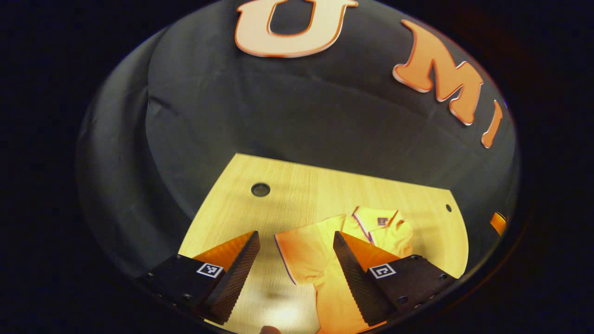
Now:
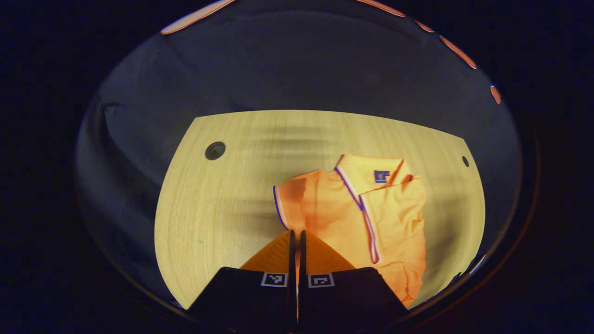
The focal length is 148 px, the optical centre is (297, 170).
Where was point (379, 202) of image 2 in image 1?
[382, 236]
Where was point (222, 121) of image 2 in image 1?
[263, 166]
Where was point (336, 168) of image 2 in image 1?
[353, 214]
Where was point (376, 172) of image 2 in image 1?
[379, 218]
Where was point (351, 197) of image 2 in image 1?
[363, 233]
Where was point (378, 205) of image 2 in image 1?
[381, 238]
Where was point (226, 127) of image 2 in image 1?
[269, 171]
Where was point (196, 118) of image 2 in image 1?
[237, 154]
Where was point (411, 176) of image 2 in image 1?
[402, 220]
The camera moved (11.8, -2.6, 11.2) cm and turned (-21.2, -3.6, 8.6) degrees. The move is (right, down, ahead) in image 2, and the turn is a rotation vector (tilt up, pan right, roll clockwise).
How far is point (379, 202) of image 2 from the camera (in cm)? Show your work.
In image 1: (382, 236)
Lens distortion: too large to triangulate
Depth ≈ 24.7 cm
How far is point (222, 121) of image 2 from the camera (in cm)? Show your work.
In image 1: (263, 166)
Lens distortion: too large to triangulate
Depth ≈ 37.8 cm
